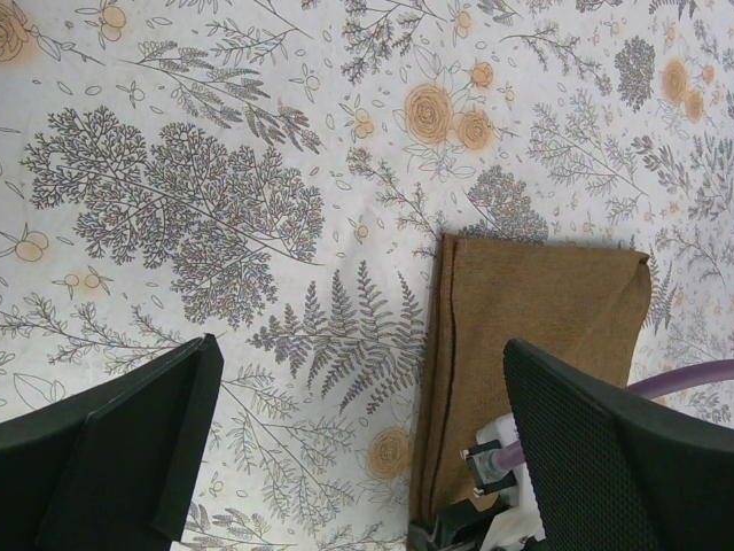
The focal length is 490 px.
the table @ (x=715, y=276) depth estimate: 53.9 cm
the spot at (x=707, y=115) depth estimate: 49.4 cm
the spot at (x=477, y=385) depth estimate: 37.4 cm
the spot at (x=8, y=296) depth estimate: 23.1 cm
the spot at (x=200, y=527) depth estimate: 28.9 cm
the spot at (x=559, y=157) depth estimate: 39.9 cm
